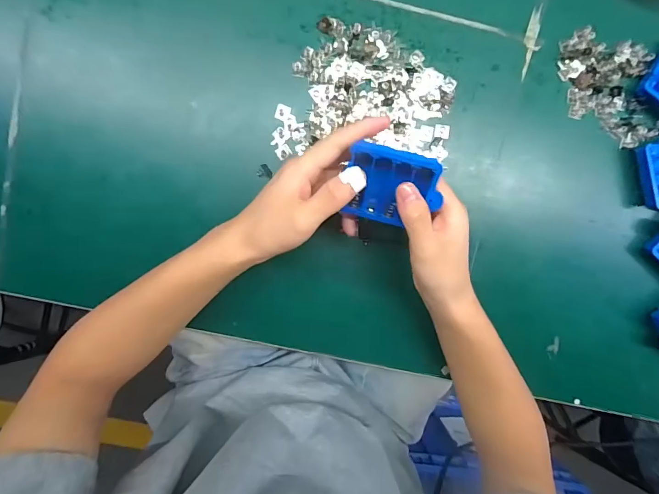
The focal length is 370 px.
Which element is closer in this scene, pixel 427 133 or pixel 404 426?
pixel 427 133

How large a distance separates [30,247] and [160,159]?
16.0cm

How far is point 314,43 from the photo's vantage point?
363mm

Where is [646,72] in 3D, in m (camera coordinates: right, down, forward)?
(0.326, -0.179, 0.377)

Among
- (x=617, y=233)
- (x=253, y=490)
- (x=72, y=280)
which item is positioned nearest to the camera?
(x=253, y=490)

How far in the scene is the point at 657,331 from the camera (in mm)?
412

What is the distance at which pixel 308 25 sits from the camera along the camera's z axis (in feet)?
1.188

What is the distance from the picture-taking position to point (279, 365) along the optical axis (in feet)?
1.702

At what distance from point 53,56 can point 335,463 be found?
18.89 inches

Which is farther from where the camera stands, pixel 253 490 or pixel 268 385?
pixel 268 385

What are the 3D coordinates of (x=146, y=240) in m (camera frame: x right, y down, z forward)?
(-0.188, -0.006, 0.377)

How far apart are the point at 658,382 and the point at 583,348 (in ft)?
0.335

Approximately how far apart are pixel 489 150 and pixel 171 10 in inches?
13.66

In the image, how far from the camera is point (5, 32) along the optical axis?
0.347 metres

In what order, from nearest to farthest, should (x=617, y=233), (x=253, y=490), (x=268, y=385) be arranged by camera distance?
(x=253, y=490) → (x=617, y=233) → (x=268, y=385)

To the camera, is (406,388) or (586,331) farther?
(406,388)

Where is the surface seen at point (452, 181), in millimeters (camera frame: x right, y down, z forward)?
(130, -69, 387)

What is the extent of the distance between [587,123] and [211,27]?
399mm

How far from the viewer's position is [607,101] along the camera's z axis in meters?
0.383

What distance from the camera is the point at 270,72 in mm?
365

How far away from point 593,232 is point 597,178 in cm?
5.9

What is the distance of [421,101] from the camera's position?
0.374 m

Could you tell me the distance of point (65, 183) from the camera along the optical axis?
364mm
